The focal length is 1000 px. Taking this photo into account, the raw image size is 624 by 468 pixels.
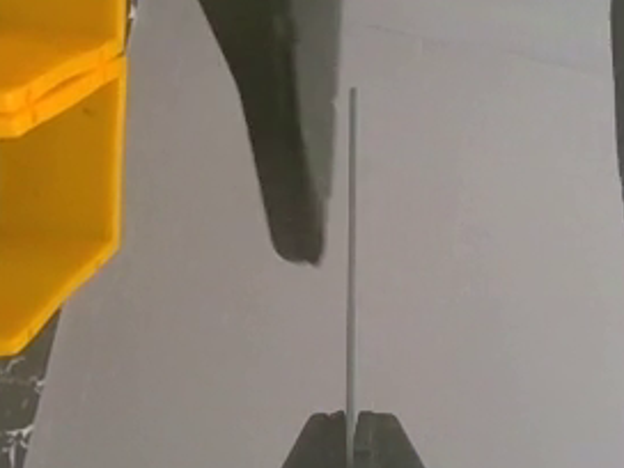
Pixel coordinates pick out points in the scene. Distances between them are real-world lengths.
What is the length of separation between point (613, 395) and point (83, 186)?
38.6 cm

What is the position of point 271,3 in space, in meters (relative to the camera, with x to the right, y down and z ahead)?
(-0.006, -0.033, 0.149)

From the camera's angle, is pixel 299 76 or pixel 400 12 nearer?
pixel 299 76

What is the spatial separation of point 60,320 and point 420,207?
283 millimetres

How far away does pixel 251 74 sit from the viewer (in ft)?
0.492

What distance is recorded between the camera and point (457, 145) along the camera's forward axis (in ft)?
2.492

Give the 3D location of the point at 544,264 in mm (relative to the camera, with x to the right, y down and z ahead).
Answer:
(171, 23, 722)

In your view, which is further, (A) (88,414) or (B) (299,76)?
(A) (88,414)

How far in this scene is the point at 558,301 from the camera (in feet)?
2.338

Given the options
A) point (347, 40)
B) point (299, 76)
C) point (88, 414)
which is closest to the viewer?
point (299, 76)

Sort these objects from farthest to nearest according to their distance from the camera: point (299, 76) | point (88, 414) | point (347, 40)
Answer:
point (347, 40)
point (88, 414)
point (299, 76)

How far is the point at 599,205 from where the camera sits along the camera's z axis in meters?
0.729

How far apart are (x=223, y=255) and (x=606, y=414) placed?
30.4 centimetres

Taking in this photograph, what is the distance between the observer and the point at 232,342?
2.430 feet

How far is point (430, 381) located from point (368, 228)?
0.125 m

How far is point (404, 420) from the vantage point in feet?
2.322

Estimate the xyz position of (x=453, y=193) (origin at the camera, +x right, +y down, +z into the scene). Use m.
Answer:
(0.107, -0.029, 0.749)

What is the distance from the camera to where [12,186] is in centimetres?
60.5

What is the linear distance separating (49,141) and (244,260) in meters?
0.207

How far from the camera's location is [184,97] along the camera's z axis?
79.6 centimetres

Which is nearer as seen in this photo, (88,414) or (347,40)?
(88,414)

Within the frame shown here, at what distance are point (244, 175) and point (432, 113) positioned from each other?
5.98 inches

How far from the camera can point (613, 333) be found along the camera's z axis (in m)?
0.699
